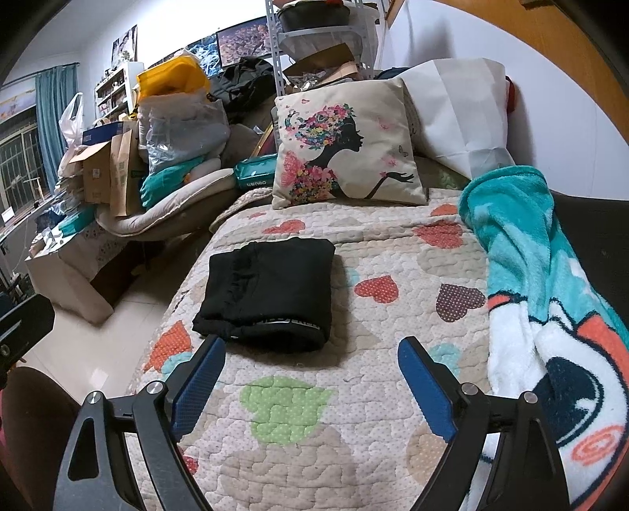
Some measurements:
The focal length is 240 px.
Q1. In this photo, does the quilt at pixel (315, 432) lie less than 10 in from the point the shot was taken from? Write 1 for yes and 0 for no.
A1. 1

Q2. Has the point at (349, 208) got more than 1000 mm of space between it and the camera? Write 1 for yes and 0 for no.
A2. 0

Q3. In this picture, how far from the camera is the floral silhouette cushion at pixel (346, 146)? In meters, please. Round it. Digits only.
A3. 0.49

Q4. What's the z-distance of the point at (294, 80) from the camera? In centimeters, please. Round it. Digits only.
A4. 83

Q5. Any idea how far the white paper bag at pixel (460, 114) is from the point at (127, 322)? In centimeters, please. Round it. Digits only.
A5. 141

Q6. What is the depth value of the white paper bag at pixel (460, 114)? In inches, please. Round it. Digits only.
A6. 16

